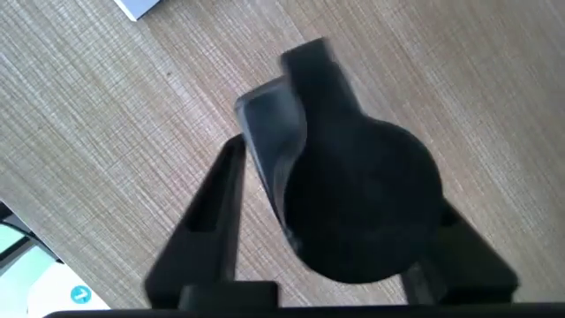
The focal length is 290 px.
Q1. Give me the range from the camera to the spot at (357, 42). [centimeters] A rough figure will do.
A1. Approx. 19 cm

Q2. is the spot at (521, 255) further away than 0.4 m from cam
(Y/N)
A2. N

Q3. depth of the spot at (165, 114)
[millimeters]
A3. Approx. 176 mm

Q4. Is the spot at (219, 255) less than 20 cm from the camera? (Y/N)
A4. Y

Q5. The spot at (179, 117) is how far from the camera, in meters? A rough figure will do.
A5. Approx. 0.18 m

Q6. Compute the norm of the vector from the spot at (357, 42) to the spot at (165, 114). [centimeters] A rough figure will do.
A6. Approx. 13 cm

